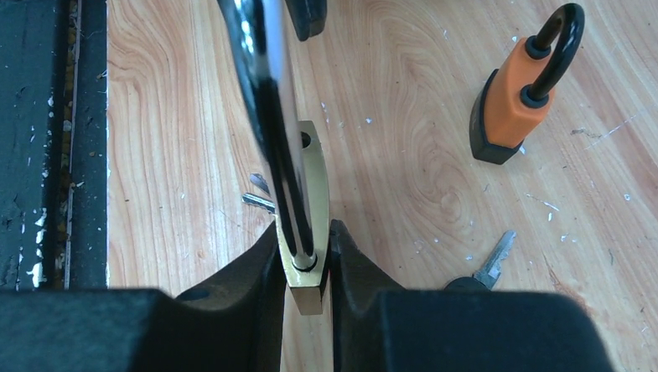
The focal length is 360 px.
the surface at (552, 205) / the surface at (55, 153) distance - 0.260m
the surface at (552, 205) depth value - 0.174m
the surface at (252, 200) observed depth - 0.177m
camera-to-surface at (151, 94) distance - 0.200m
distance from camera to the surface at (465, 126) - 0.190m
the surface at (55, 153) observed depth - 0.194m
